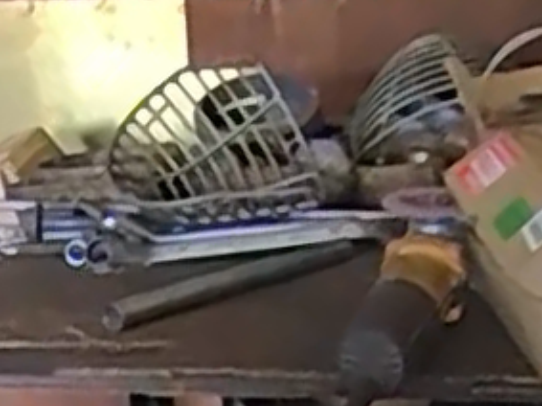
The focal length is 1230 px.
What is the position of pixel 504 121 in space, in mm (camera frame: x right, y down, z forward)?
(212, -74, 1129)

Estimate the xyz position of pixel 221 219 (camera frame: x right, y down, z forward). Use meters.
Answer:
(-0.052, 0.017, 1.277)

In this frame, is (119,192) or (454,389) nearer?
(454,389)

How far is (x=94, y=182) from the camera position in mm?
1448

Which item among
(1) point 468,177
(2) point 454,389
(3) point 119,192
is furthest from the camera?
(3) point 119,192

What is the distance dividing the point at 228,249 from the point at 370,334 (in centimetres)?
43.6

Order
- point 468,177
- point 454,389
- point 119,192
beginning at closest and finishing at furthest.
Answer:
point 454,389 < point 468,177 < point 119,192

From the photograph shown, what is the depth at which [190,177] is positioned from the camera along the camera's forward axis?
1.395 m

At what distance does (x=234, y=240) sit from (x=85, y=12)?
2.936ft

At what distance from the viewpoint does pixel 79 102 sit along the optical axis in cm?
208.0

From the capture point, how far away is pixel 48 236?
1343 mm

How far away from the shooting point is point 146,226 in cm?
128.8

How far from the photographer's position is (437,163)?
1.369 m

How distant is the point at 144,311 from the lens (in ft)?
3.579

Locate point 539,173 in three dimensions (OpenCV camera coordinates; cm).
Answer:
(21.5, -2.4, 100.1)

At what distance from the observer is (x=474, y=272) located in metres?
1.015

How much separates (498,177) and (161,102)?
474 millimetres

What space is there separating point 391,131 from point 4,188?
19.21 inches

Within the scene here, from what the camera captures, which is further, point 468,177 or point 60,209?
point 60,209

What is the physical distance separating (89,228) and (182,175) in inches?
5.51

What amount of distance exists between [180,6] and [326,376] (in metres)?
1.202

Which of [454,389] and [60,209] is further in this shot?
[60,209]

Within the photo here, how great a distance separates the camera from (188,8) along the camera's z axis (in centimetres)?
200.4
